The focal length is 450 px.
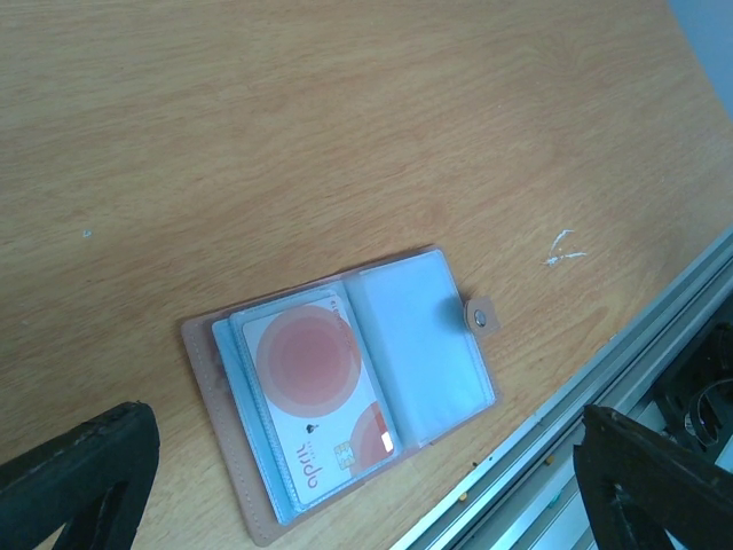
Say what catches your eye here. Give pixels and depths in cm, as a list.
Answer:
- card holder (430, 344): 24.6 cm

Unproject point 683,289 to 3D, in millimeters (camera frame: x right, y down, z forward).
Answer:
(280, 15, 388)

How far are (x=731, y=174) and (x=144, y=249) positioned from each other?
574 mm

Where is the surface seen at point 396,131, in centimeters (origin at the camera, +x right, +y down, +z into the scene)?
(2.2, -9.1, 28.9)

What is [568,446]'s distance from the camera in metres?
0.292

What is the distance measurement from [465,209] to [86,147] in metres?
0.217

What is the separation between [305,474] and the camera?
0.201 metres

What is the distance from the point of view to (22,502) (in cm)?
6.0

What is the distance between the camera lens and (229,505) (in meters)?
0.196

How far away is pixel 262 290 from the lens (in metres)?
0.225

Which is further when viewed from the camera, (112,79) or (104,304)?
(112,79)

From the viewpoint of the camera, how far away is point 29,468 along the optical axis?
64mm

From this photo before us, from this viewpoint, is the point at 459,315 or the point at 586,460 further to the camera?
the point at 459,315

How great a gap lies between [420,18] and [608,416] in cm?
32.0

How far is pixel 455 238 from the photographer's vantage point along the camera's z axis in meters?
0.288

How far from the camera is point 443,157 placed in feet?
0.987

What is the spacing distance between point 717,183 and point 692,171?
42 millimetres

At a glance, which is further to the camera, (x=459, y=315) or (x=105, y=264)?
(x=459, y=315)
